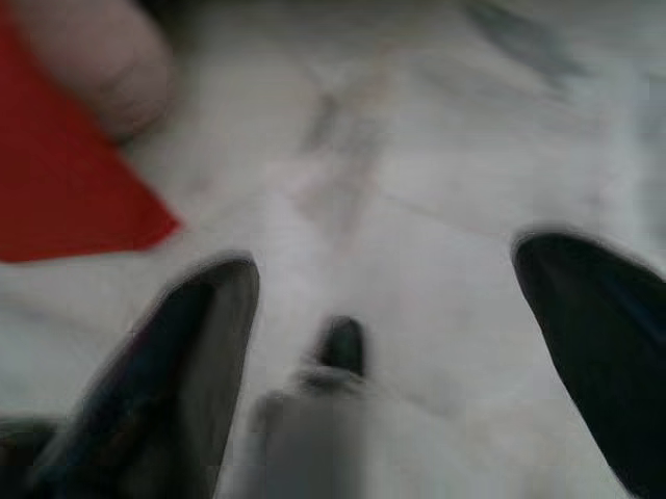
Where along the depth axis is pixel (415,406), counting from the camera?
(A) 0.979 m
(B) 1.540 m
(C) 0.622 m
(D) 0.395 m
C
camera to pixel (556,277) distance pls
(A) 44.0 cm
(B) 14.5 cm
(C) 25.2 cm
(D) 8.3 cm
D
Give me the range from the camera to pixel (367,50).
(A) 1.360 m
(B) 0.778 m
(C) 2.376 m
B
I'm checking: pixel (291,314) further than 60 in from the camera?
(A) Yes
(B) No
B
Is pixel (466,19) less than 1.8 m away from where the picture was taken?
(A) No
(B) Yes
B
